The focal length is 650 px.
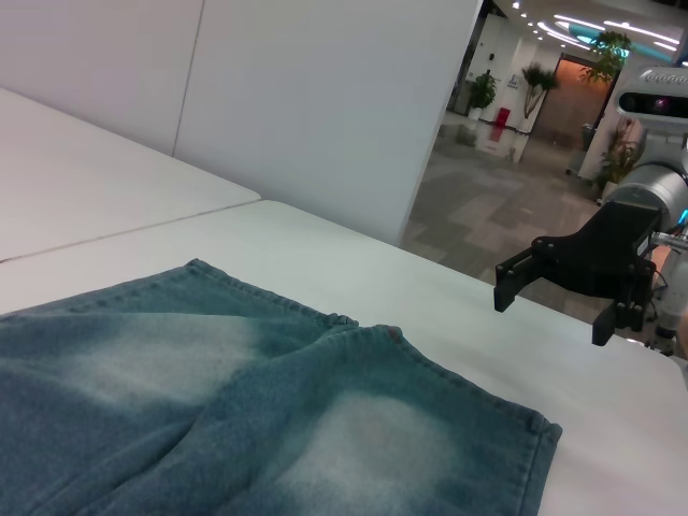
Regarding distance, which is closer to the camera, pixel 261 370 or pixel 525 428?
pixel 261 370

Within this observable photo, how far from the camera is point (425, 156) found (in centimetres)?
91.5

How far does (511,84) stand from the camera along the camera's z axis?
17.001ft

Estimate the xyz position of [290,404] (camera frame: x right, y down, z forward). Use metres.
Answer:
(-0.029, 0.092, 0.419)

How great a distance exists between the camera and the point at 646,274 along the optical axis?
1.616 feet

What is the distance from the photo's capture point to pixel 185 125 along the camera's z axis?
3.401 ft

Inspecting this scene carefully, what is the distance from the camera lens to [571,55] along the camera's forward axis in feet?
16.46

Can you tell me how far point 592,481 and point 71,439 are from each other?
14.30 inches

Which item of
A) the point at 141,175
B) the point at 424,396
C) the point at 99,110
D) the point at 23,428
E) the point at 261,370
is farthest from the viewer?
the point at 99,110

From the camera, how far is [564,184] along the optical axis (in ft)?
17.07

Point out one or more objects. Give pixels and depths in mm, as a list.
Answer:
- shorts (270, 431): 392 mm

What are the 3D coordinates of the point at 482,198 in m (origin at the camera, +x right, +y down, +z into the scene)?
(1.002, -0.436, 4.528)

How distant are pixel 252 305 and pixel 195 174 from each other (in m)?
0.44

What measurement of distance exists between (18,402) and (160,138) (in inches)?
29.05

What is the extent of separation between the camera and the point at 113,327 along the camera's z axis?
0.48 metres

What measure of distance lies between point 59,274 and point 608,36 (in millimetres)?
4822

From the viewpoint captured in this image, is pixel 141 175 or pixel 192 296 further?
pixel 141 175

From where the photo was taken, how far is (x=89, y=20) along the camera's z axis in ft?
3.47
